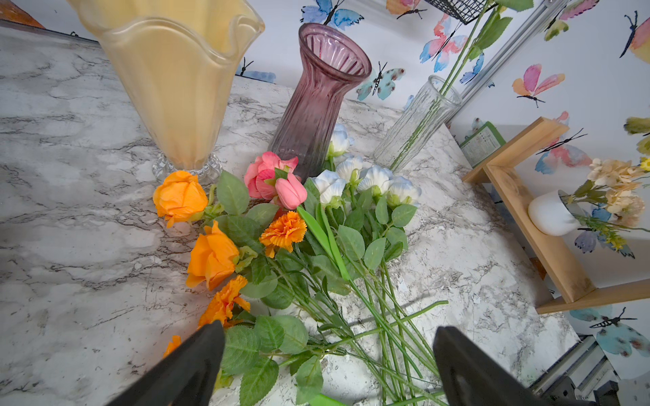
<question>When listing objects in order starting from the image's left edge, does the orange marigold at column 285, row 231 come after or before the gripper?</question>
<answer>before</answer>
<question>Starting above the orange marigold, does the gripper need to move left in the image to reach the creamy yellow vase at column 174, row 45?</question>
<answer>yes</answer>
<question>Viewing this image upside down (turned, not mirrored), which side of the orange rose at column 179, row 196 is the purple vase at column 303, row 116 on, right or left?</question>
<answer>left</answer>
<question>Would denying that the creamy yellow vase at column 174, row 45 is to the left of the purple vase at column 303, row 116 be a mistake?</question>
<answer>yes</answer>
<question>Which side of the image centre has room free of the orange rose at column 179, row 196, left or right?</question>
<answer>right</answer>
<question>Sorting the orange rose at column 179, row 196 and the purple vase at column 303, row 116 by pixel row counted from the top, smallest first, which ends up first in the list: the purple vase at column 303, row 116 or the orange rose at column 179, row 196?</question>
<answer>the purple vase</answer>
